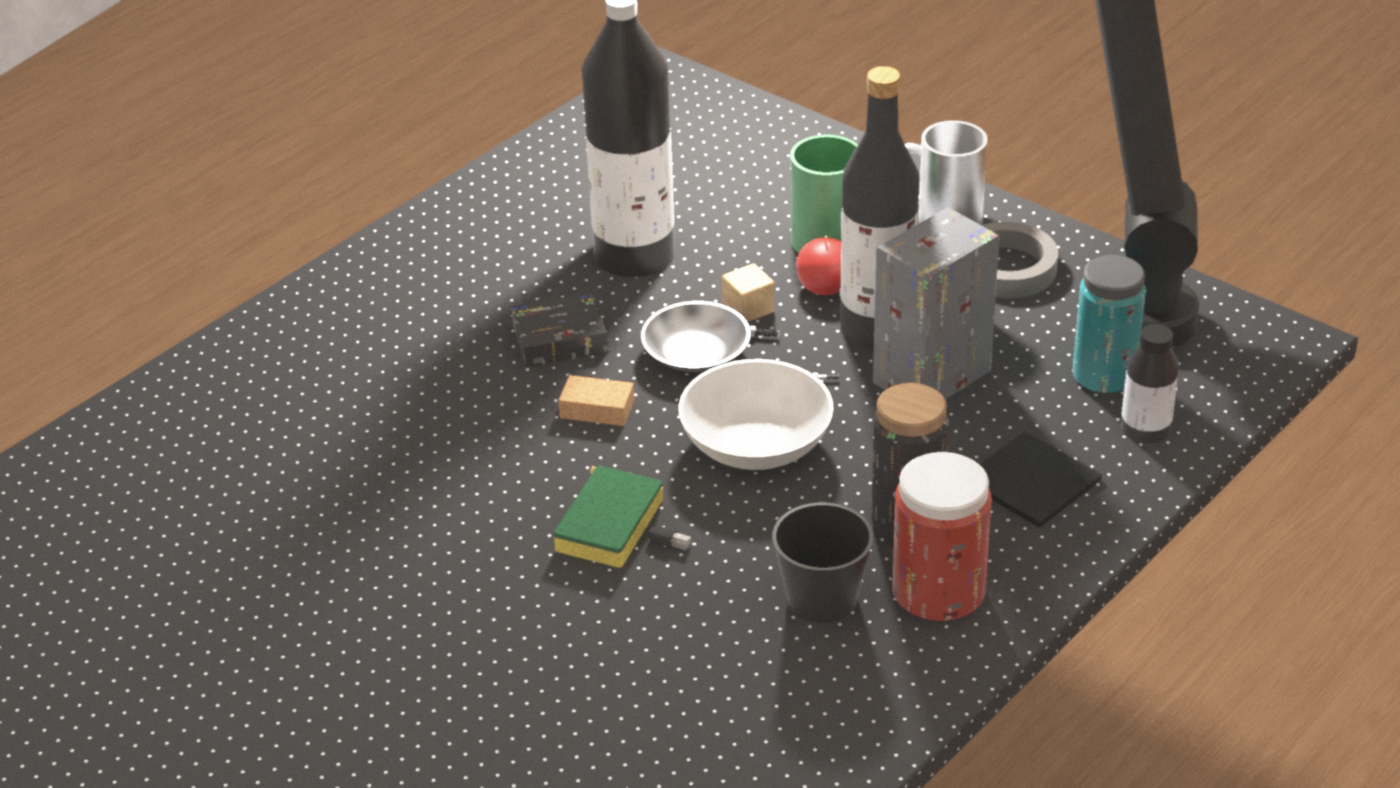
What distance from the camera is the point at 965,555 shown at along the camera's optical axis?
6.827ft

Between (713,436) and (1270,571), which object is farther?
(1270,571)

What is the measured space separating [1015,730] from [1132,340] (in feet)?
2.93

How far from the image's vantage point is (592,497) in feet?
7.34

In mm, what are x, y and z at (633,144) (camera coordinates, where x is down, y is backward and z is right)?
(-255, -2447, -68)

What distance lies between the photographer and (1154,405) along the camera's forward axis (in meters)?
2.29

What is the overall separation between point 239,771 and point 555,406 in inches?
21.18

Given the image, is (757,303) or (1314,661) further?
(1314,661)

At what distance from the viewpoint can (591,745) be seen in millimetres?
2026

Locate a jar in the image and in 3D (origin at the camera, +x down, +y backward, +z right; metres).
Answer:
(1108,322), at (-0.069, -2.316, 0.395)

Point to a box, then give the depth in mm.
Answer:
(596, 400), 2352 mm

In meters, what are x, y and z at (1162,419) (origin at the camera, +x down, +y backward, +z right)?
(0.024, -2.300, 0.444)

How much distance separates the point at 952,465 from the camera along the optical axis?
2.09 metres

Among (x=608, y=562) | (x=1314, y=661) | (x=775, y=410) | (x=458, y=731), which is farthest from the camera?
(x=1314, y=661)

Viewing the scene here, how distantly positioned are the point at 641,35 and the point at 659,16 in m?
2.16

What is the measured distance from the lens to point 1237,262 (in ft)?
12.70

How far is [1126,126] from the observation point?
229.4 cm

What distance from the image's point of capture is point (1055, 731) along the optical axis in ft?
10.11

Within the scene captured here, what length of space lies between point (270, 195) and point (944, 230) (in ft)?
6.69
